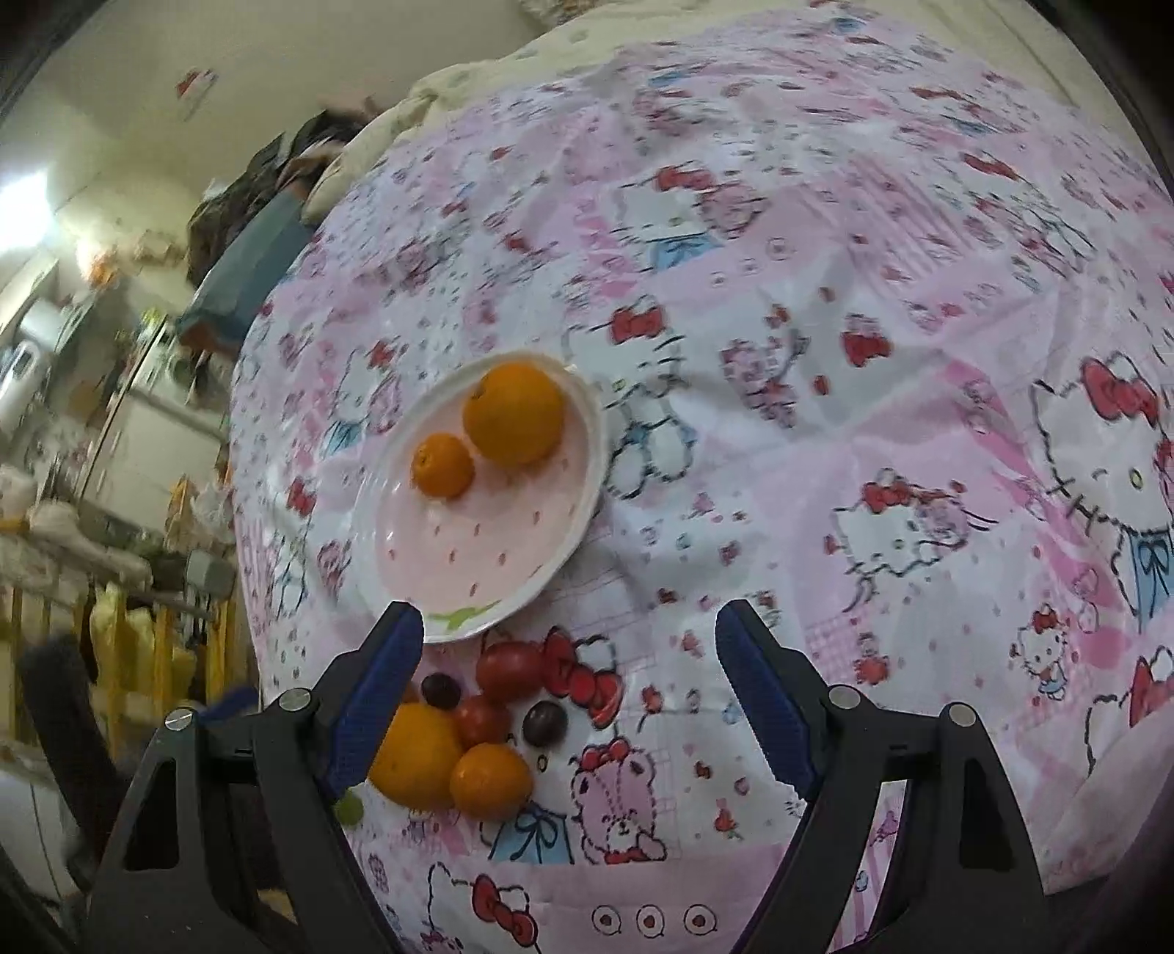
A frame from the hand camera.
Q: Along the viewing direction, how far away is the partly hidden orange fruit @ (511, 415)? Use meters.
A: around 0.248 meters
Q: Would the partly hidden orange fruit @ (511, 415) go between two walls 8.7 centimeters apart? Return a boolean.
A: true
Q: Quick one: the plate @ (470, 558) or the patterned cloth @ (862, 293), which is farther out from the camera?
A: the plate
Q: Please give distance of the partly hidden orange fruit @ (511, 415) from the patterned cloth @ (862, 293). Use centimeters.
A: around 21.1 centimeters
